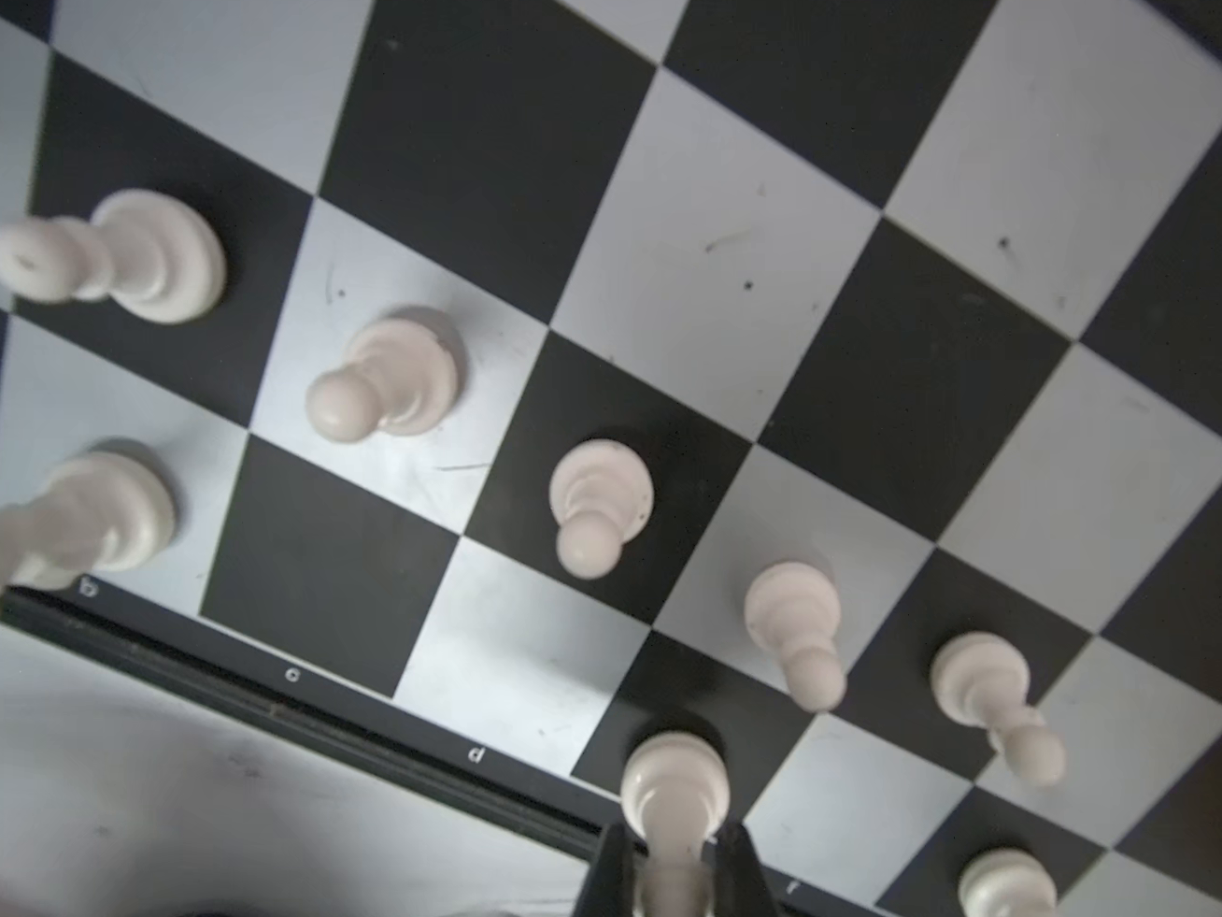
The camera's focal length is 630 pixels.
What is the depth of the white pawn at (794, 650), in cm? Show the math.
Physical size ~ 2.3 cm
Edge pixels: (788, 561), (799, 705)
Size in the image = sqrt((799 - 788)**2 + (705 - 561)**2) = 144 px
Depth = focal length * physical size / size in the image = 630 * 2.3 / 144 = 10.1 cm
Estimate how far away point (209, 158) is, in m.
0.086
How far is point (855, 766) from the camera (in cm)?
12.1
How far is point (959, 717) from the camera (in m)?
0.109
